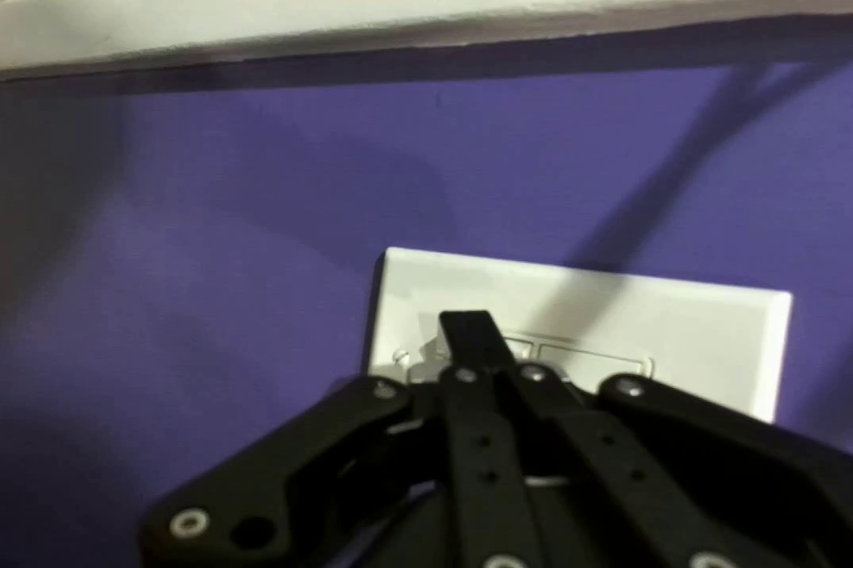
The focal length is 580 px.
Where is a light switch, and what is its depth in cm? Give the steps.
Pixel: (689, 322)
Edge pixels: (371, 311), (783, 358)
Apparent size = √((783 - 371)² + (358 - 311)²) = 415 px
True size ≈ 12.6 cm
Distance = focal length · true size / apparent size = 580 · 12.6 / 415 = 17.6 cm
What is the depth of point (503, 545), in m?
0.07
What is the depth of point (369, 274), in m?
0.22
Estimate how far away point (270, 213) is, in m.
0.25
